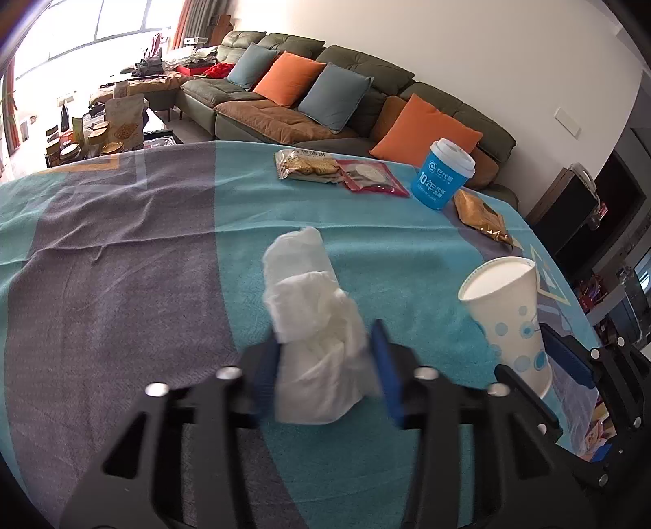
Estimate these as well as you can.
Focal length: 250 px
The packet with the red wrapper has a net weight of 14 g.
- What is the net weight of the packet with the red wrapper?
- 14 g
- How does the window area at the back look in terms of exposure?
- Bright and overexposed
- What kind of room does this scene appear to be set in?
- It appears to be set in a living room.
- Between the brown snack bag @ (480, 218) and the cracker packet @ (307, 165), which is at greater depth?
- The brown snack bag.
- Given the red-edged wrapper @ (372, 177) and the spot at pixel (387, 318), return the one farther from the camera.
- The red-edged wrapper @ (372, 177).
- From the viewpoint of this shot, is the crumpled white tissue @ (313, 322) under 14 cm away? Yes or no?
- Yes.
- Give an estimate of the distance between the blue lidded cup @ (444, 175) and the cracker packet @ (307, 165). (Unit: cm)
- 15.0 cm.
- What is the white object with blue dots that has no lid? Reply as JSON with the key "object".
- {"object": "paper cup"}
